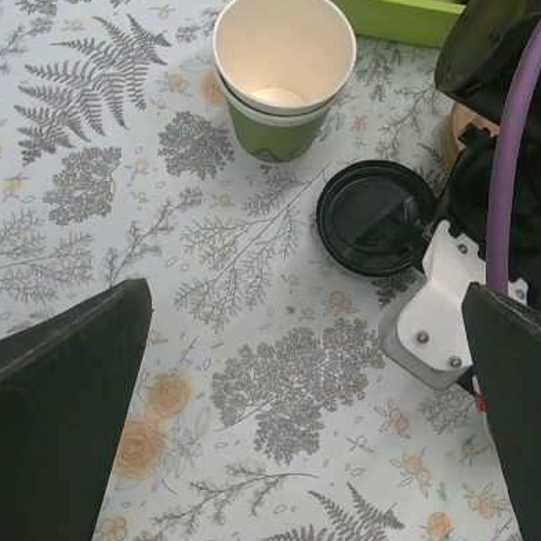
Query: Am I, at my fingertips, closer than 0.7 m to the small paper cup at (284, 44)? (yes/no)
Result: yes
Query: Measured only along the gripper's pointing direction, how far away from the fingertips is the green basket at (380, 14), in metres?
Result: 0.326 m
Query: The round black lid within 0.17 m of the fingers' ends? (yes/no)
Result: no
Query: Where's the green basket at (380, 14) relative to the claw, left or right?
Result: right
